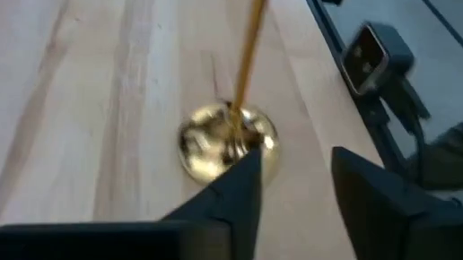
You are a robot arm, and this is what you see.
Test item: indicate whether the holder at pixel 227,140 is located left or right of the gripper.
Left
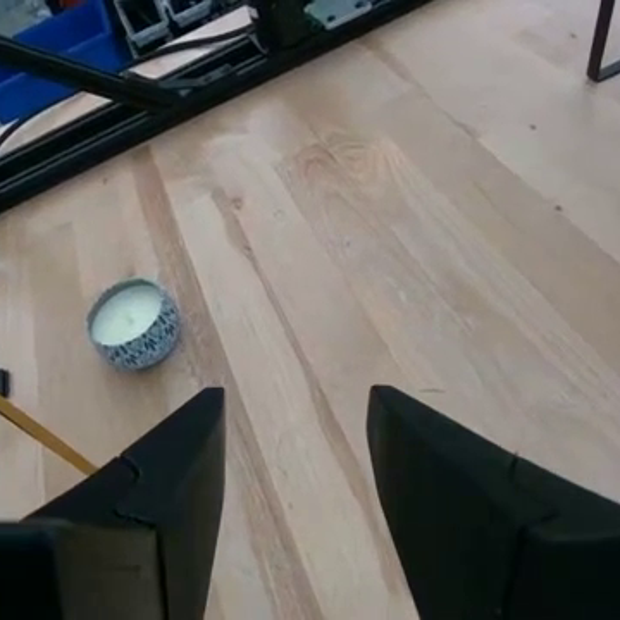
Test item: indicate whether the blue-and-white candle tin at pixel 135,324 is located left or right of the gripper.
Left
